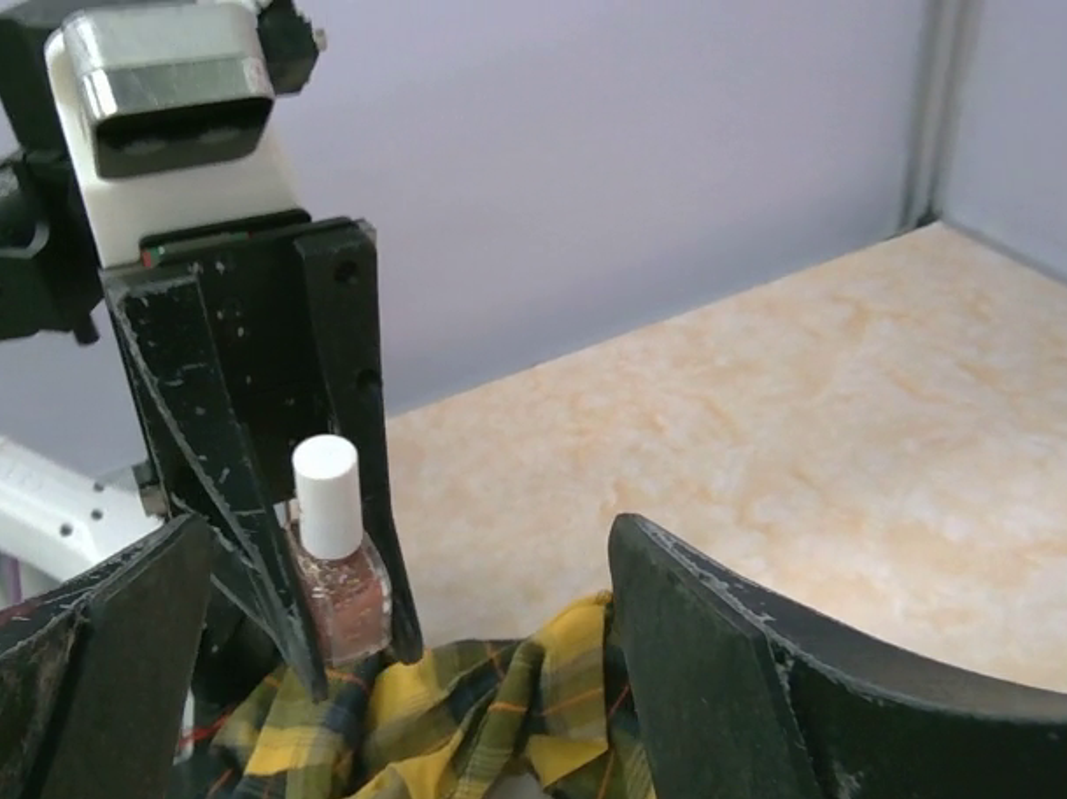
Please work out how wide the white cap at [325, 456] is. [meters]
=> Roughly 0.015 meters
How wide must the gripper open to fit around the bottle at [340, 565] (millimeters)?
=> Roughly 21 millimeters
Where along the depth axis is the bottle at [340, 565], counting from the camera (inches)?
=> Roughly 7.9 inches
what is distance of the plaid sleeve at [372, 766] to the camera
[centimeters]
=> Roughly 40.5 centimeters
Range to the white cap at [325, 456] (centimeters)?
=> Roughly 18.4 centimeters
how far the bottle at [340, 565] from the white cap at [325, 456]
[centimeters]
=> Roughly 3.3 centimeters
